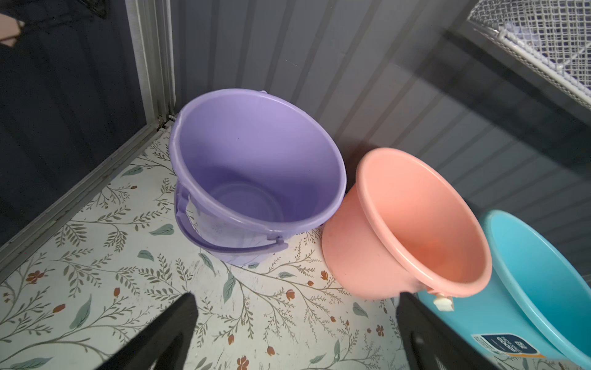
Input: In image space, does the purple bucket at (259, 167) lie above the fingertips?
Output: Yes
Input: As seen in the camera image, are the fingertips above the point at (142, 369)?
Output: Yes
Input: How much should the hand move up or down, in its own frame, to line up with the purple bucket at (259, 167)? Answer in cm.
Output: Down 5.8 centimetres
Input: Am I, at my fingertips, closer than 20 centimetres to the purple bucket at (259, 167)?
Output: No
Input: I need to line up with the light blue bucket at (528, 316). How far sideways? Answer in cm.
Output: Right 29.3 centimetres
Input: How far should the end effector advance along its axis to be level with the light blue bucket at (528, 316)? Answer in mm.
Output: 99 millimetres
